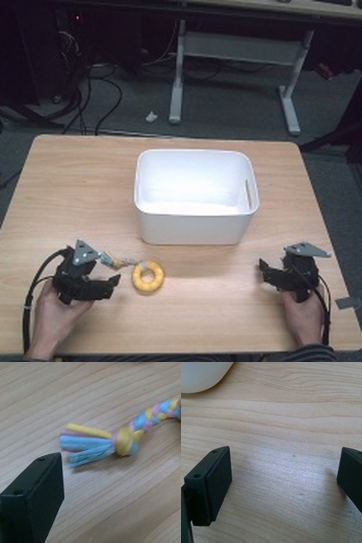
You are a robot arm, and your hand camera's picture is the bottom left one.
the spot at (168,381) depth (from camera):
17.7 centimetres
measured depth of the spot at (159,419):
15.6 centimetres
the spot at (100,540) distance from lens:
12.9 centimetres
